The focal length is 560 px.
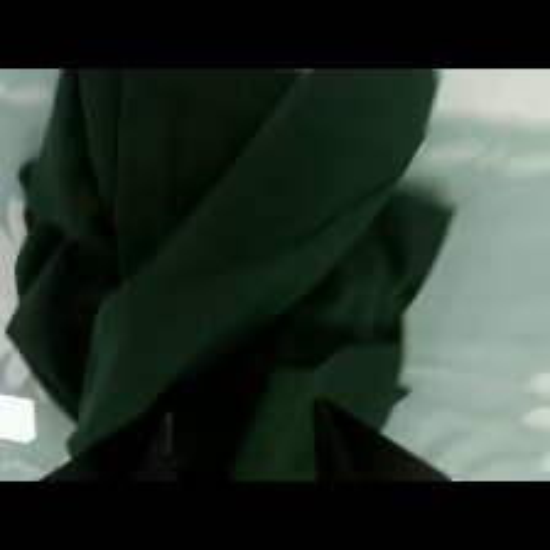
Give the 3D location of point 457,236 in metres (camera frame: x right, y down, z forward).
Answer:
(0.109, -0.034, 0.281)

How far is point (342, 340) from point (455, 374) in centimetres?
6.7

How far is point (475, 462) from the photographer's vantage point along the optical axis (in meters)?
0.314

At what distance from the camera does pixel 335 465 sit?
15.6 cm

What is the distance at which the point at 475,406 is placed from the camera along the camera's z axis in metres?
0.303

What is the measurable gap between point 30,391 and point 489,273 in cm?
27.1

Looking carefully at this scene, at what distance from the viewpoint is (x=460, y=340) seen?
294mm

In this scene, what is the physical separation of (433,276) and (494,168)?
5.9cm

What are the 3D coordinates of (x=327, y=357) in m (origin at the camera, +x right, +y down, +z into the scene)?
(0.045, 0.026, 0.284)

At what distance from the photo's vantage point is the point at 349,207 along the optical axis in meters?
0.267

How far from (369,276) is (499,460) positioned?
0.429 ft

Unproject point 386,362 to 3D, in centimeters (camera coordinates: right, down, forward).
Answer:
(7.8, 3.0, 29.6)

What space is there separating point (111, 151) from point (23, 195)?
6.8 cm

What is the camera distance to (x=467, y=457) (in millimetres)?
314

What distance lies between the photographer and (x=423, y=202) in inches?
10.86

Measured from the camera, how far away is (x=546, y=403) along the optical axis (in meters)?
0.295

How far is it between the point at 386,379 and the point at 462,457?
0.215 ft

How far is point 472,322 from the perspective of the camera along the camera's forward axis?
290 millimetres
